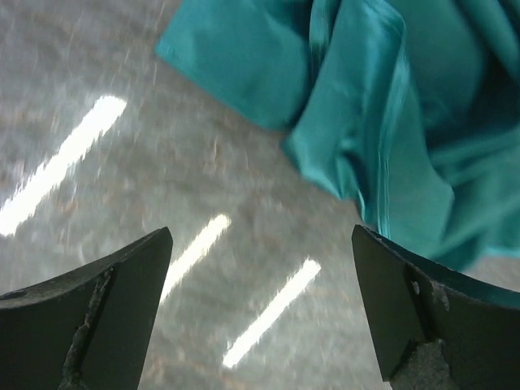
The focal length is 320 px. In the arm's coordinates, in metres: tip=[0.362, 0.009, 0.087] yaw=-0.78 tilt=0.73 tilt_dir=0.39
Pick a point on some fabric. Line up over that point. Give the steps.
Fabric: pixel (392, 95)
Where the gripper would land: (226, 202)
Offset right in the picture ≈ 0.096 m
Offset up in the picture ≈ 0.068 m
Picture right, in the arm's axes = (cos(yaw), sin(yaw)) = (cos(-0.78), sin(-0.78)) = (0.711, -0.703)
Picture up, in the arm's axes = (-sin(yaw), cos(yaw)) = (0.703, 0.711)
Move = offset right × picture right + offset up × picture up = 0.096 × (0.711, -0.703) + 0.068 × (0.703, 0.711) = (0.116, -0.019) m
Target = tip + move = (0.362, 0.009) + (0.116, -0.019) = (0.478, -0.010) m
Distance to move = √(0.116² + (-0.019)²) = 0.118 m
Lined up to begin with (within 0.02 m)? 0.118 ≥ 0.02, so no
